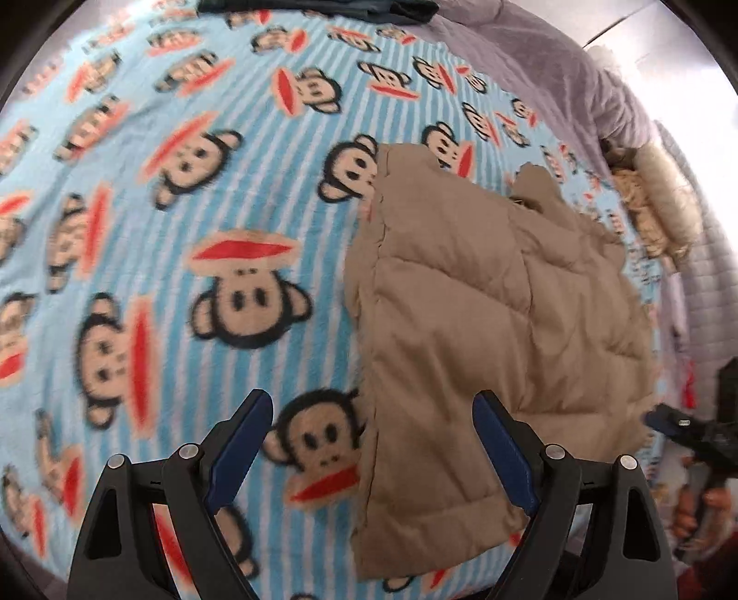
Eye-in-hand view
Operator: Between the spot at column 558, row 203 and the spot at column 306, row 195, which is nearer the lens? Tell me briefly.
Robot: Looks like the spot at column 306, row 195.
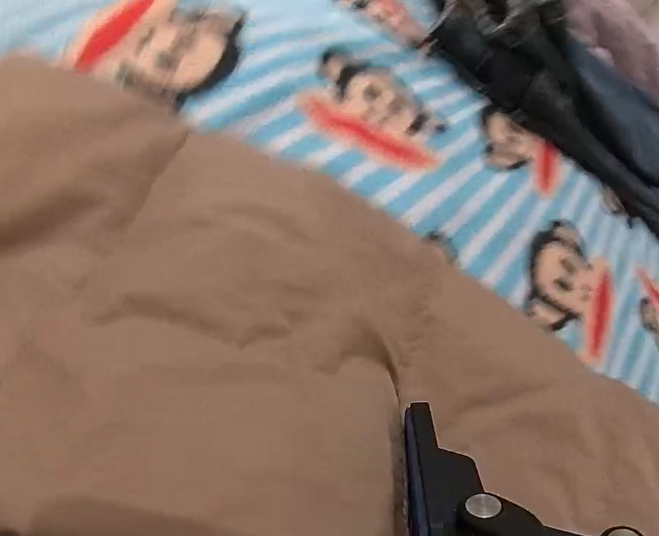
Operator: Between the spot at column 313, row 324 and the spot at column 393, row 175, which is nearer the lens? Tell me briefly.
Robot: Looks like the spot at column 313, row 324.
